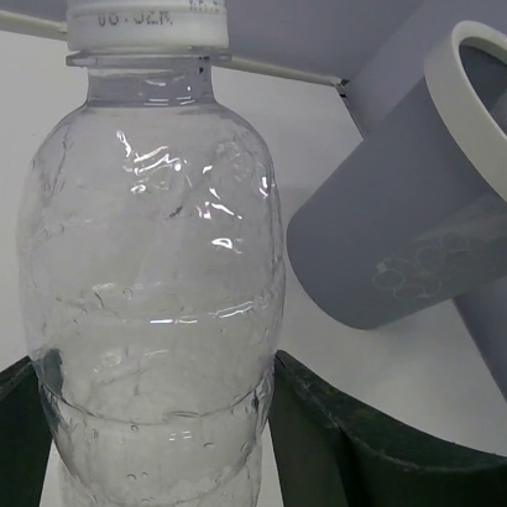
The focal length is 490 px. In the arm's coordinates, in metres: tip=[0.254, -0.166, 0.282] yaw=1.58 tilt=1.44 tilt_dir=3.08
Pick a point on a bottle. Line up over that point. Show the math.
Bottle: pixel (150, 235)
Spot straight below the gripper: (16, 492)
Gap right in the picture: about -0.020 m, ignoring height (the point only appears right of the landing spot because of the viewpoint)
Gap up in the picture: about 0.016 m
Picture right, in the arm's axes = (cos(yaw), sin(yaw)) = (cos(1.58), sin(1.58)) = (-0.009, 1.000)
Picture up, in the arm's axes = (-sin(yaw), cos(yaw)) = (-1.000, -0.009)
Move = gap right * picture right + gap up * picture up = -0.020 * (-0.009, 1.000) + 0.016 * (-1.000, -0.009) = (-0.016, -0.020) m
Target = tip + move = (0.254, -0.166) + (-0.016, -0.020) = (0.238, -0.186) m
Length of the move = sqrt((-0.016)^2 + (-0.020)^2) = 0.026 m
Lined up before the move (within 0.02 m)? 0.026 >= 0.02, so no
